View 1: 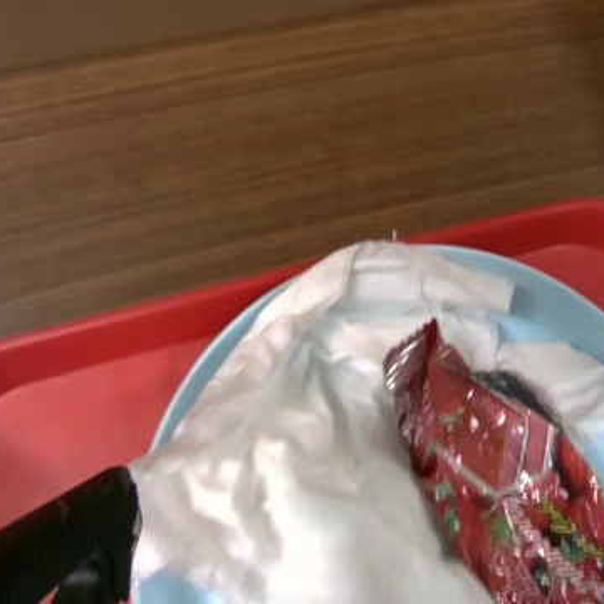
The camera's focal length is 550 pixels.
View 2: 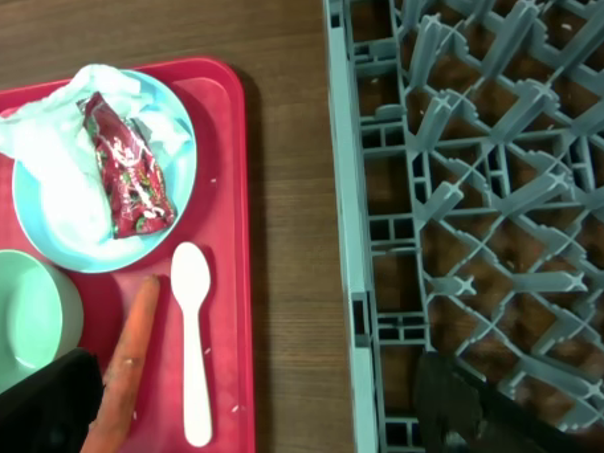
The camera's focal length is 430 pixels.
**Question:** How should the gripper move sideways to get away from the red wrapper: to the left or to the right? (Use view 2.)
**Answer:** right

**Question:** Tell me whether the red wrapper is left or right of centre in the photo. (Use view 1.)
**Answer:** right

